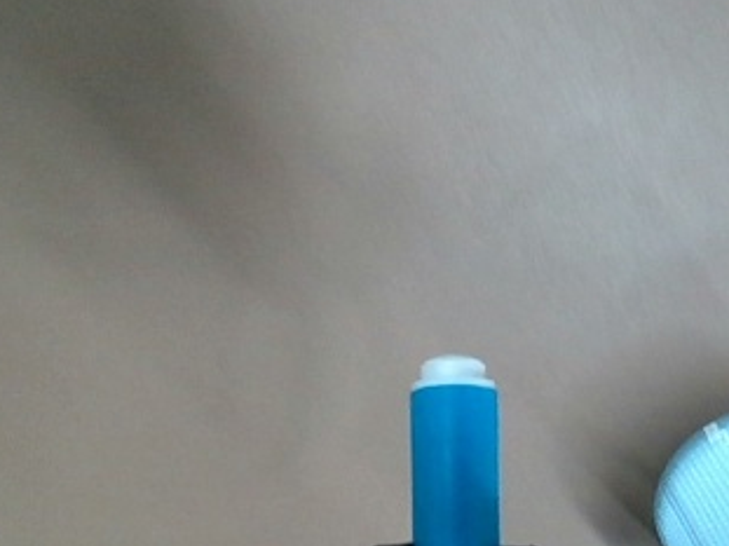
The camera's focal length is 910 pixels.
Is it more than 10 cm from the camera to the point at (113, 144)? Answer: yes
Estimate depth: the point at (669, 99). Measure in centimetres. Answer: 29.4 cm, roughly.
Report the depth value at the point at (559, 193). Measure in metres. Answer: Maybe 0.305 m.
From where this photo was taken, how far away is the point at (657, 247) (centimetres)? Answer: It's 31.2 cm away.
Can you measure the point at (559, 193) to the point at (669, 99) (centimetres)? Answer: My estimate is 4.9 cm.
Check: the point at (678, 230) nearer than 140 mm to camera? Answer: no
